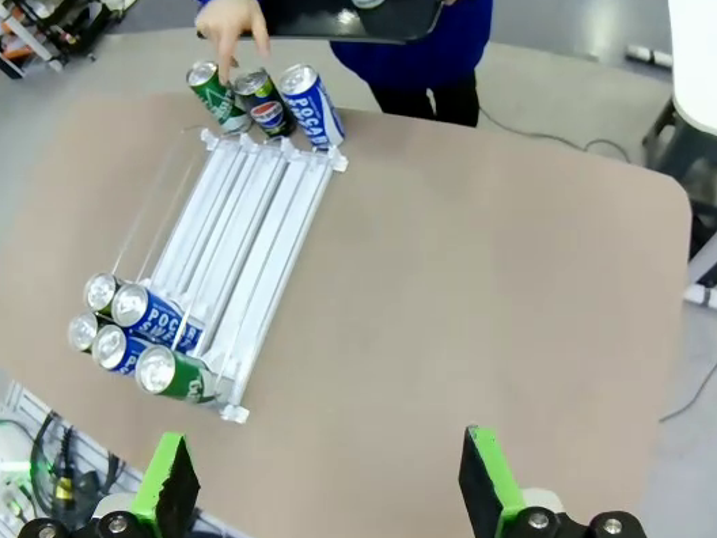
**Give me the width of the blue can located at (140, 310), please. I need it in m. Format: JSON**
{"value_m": 0.048}

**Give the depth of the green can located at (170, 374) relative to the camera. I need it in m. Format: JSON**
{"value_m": 0.482}

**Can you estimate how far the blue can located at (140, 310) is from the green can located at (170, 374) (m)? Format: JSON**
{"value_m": 0.088}

